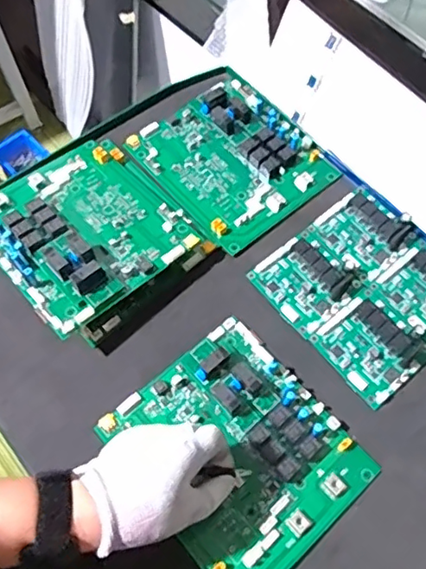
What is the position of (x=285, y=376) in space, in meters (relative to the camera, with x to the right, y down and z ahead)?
(0.070, 0.089, 0.542)

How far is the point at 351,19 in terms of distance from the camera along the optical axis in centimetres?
92.7

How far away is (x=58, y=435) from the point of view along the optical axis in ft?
1.721

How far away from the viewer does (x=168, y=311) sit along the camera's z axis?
22.79 inches

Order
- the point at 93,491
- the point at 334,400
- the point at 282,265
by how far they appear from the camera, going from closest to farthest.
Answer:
the point at 93,491 → the point at 334,400 → the point at 282,265

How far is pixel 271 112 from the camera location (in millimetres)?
676

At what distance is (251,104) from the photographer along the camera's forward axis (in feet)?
2.252

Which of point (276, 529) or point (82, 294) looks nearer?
point (276, 529)

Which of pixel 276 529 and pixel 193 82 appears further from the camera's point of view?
pixel 193 82

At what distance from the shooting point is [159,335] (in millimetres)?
566

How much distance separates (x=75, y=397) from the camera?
21.41 inches

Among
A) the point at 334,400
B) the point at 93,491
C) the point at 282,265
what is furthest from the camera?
the point at 282,265

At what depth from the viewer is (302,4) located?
3.199ft

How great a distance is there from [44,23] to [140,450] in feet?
4.660

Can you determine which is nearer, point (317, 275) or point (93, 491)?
point (93, 491)

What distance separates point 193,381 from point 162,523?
0.518ft

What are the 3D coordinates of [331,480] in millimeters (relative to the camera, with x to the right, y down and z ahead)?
(106, 174, 500)

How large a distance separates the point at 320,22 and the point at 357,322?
25.30 inches

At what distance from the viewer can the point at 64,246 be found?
22.05 inches

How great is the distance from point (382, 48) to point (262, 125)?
1.257 ft

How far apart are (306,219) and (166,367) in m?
0.228

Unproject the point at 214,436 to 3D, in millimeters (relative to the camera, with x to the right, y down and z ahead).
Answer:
(2, 117, 438)

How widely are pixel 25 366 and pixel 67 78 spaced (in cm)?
117.5
